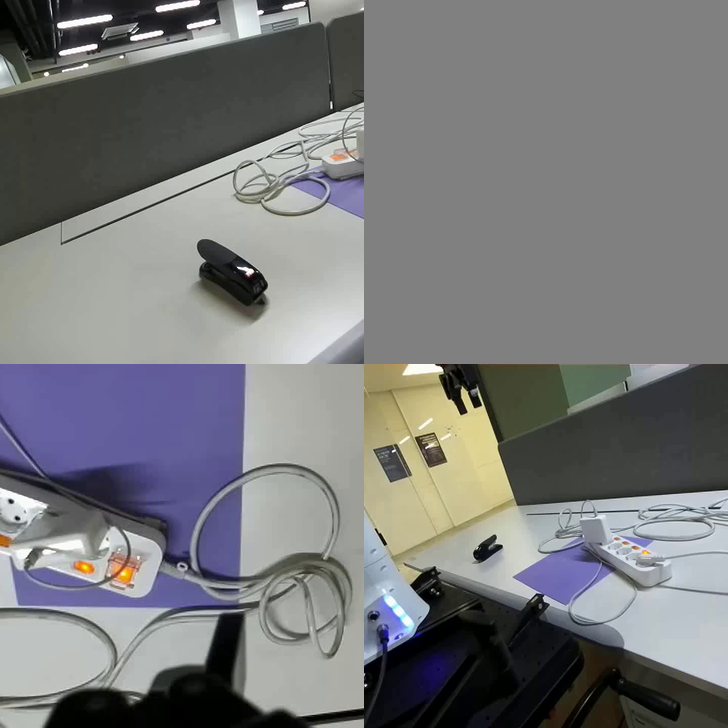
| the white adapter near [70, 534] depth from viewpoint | 52.9 cm |
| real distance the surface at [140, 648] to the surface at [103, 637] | 4.6 cm |
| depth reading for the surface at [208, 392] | 57.7 cm |
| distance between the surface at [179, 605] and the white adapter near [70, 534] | 19.5 cm |
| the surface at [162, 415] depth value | 59.1 cm |
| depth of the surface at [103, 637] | 70.4 cm |
